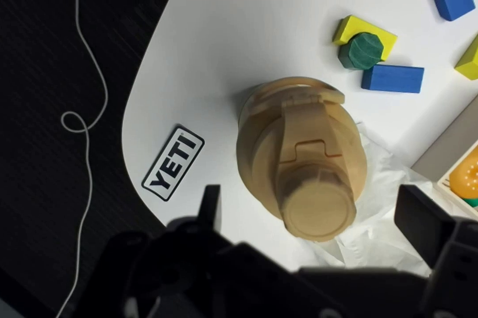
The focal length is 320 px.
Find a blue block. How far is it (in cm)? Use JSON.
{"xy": [393, 79], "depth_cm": 37.6}
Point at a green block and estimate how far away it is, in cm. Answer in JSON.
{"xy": [361, 50], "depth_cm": 35.9}
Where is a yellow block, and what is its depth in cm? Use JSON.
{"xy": [365, 27], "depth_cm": 36.2}
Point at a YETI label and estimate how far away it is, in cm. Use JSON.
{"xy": [173, 164], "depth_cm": 43.3}
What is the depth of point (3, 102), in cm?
116.9
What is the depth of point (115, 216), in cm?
130.1
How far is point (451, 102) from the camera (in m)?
0.417
